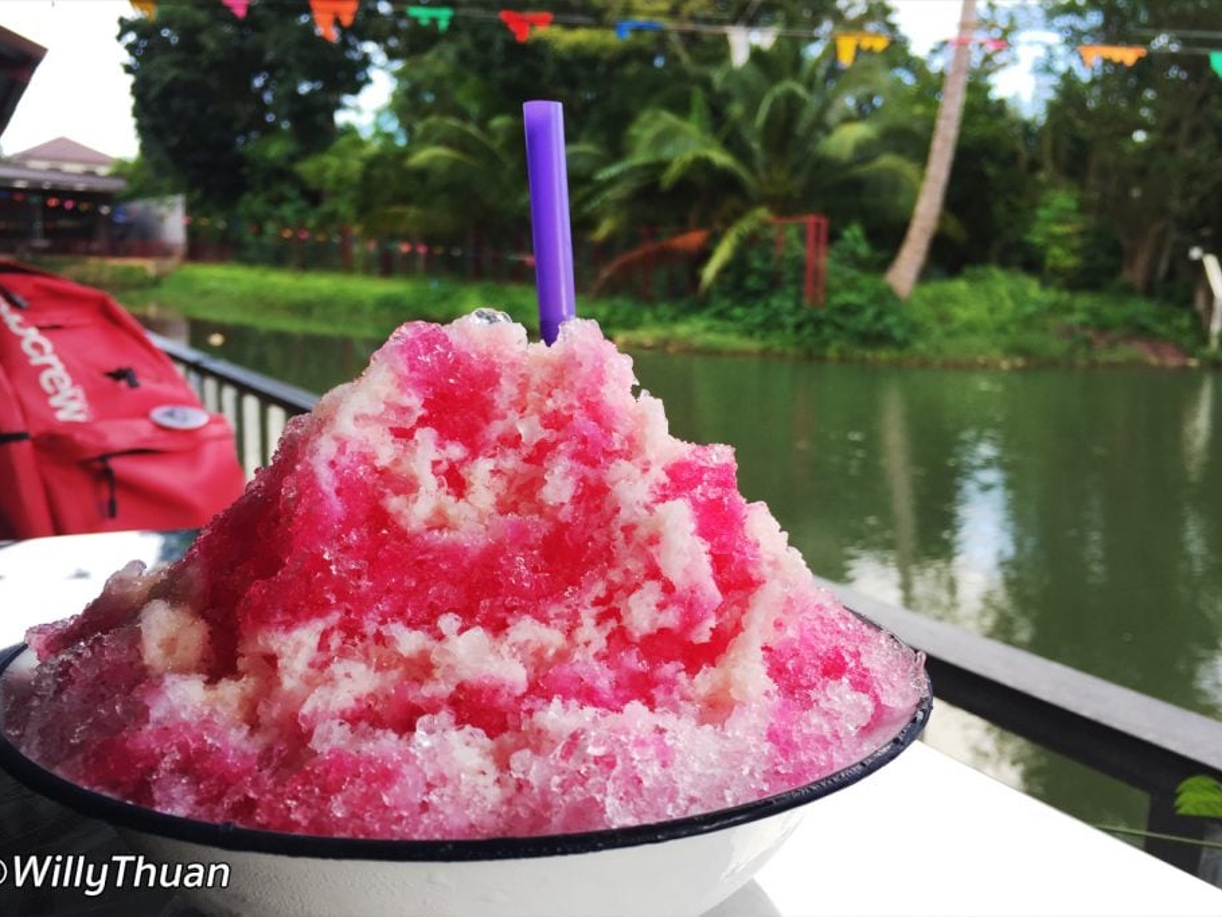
the shaved ice dessert at (467, 623) or the purple straw at (550, 215) nearer camera = The shaved ice dessert.
the black rim of bowl at (409, 847) depth from viewpoint = 272 mm.
the shaved ice dessert at (467, 623) size along longest axis = 181 mm.
breadth of the purple straw at (550, 215) = 9 mm.
the purple straw at (550, 215) → the black rim of bowl at (409, 847) length = 172 mm.
